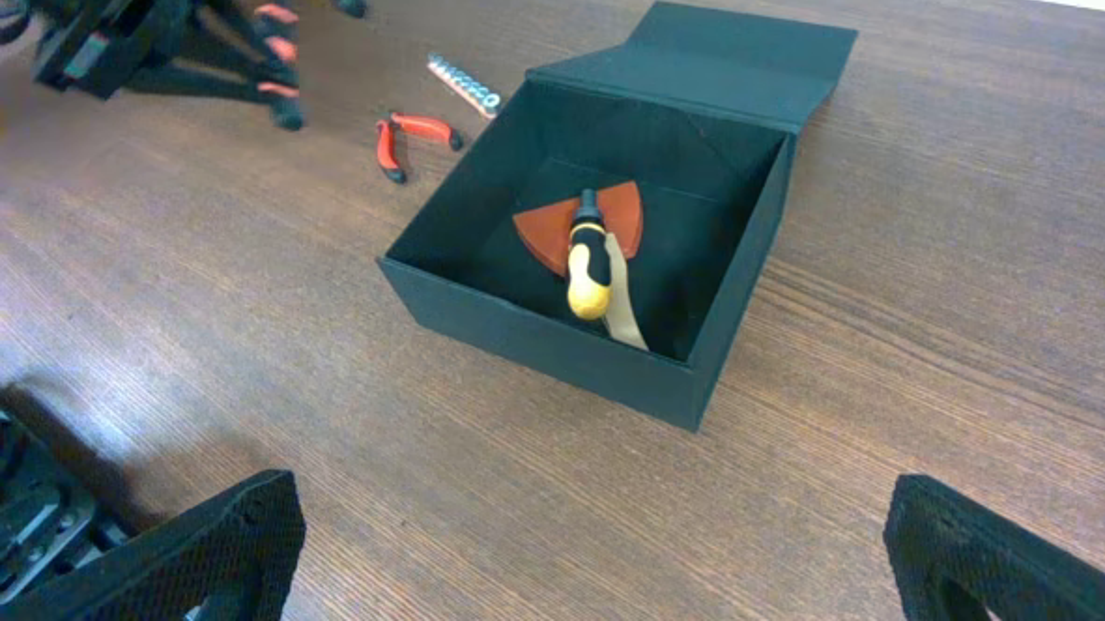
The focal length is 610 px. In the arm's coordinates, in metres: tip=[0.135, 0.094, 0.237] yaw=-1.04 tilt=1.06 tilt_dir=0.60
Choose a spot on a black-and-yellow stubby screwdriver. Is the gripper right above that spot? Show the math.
Black-and-yellow stubby screwdriver: at (588, 234)
Spot straight below the gripper: below the picture
Gap right in the picture ≈ -0.030 m
Gap up in the picture ≈ 0.227 m
Picture right, in the arm's axes = (cos(yaw), sin(yaw)) = (cos(-1.04), sin(-1.04)) = (0.506, -0.862)
Picture up, in the arm's axes = (-sin(yaw), cos(yaw)) = (0.862, 0.506)
Move = gap right × picture right + gap up × picture up = -0.030 × (0.506, -0.862) + 0.227 × (0.862, 0.506) = (0.180, 0.141) m
Target = tip + move = (0.135, 0.094) + (0.180, 0.141) = (0.315, 0.235) m
Distance to move = √(0.180² + 0.141²) = 0.229 m
Lined up (within 0.02 m)? 0.229 ≥ 0.02, so no
